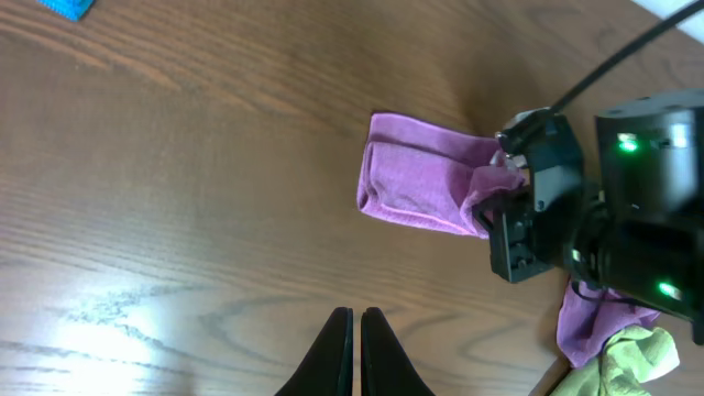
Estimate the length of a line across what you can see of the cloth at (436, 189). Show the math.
Physical size ≈ 12.4 cm
Opposite edges: (427, 227), (451, 131)
Apparent size = √((451 - 427)² + (227 - 131)²) = 99 px
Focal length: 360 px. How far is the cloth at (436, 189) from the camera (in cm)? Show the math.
Distance = focal length × physical size / apparent size = 360 × 12.4 / 99 = 45.1 cm
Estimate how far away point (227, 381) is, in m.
0.357
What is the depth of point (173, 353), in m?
0.339
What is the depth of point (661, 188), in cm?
17.9
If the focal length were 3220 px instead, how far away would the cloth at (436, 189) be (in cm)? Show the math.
Distance = focal length × physical size / apparent size = 3220 × 12.4 / 99 = 403.3 cm
